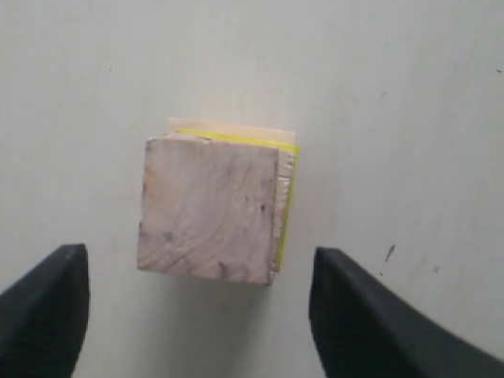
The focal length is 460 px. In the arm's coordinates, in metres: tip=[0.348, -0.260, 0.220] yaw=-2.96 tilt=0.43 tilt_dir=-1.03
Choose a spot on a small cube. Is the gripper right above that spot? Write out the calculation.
Small cube: at (208, 189)
Where the gripper would land: (212, 270)
Error right in the picture ≈ -0.002 m
Error up in the picture ≈ 0.023 m
Picture right, in the arm's axes = (cos(yaw), sin(yaw)) = (cos(-2.96), sin(-2.96)) = (-0.984, -0.181)
Picture up, in the arm's axes = (-sin(yaw), cos(yaw)) = (0.181, -0.984)
Move = error right · picture right + error up · picture up = -0.002 · (-0.984, -0.181) + 0.023 · (0.181, -0.984) = (0.006, -0.022) m
Goal = tip + move = (0.348, -0.260) + (0.006, -0.022) = (0.354, -0.282) m
Distance to move = √(0.006² + (-0.022)²) = 0.023 m
Lined up (within 0.02 m)? 0.023 ≥ 0.02, so no
